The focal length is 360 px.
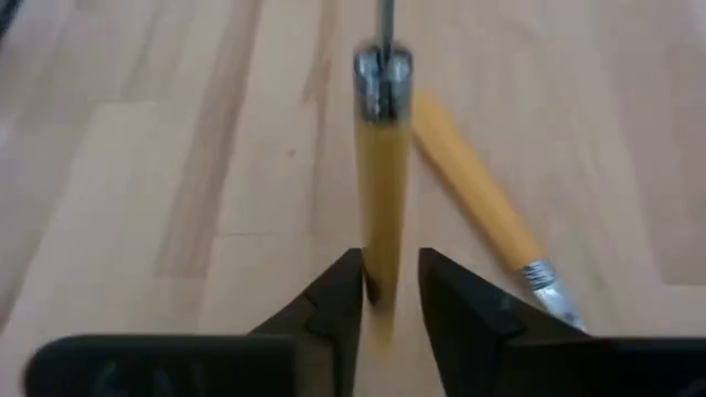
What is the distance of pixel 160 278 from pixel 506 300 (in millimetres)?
150

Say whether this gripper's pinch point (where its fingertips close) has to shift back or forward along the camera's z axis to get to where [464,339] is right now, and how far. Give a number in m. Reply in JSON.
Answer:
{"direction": "back", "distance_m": 0.037}

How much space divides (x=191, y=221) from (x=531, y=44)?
193mm

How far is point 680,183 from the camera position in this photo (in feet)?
0.486

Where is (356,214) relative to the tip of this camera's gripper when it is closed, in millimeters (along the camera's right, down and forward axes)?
(-10, -12, 51)

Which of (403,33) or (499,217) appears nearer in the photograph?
(499,217)

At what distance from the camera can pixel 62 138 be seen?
0.658 ft

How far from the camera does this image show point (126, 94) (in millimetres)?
207

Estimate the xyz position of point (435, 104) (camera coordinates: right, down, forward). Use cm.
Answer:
(3.8, -4.6, 17.3)

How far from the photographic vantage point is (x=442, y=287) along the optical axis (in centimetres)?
8.3

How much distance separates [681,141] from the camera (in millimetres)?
155

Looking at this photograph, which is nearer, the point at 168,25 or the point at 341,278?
the point at 341,278

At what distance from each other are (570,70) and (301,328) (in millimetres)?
185

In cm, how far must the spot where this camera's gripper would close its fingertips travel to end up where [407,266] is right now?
4.2

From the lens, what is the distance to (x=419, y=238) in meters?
0.153

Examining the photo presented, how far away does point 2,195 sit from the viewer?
0.624 feet

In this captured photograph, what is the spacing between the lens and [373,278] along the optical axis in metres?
0.091

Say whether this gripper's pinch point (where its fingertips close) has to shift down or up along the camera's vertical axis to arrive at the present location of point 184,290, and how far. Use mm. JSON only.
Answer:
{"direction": "down", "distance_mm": 21}

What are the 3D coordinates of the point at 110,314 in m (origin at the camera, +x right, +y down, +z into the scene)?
(-0.109, 0.051, 0.157)

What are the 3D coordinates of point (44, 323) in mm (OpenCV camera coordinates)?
(-140, 56, 159)

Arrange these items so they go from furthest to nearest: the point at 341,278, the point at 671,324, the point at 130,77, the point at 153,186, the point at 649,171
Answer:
the point at 130,77
the point at 153,186
the point at 649,171
the point at 671,324
the point at 341,278

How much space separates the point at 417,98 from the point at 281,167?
7.4cm

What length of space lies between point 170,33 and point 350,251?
20.4cm

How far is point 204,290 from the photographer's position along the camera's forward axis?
0.512 ft

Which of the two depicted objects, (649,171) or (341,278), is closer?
(341,278)

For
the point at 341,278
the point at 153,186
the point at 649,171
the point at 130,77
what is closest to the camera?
the point at 341,278

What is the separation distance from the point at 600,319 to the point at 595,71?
0.119 m
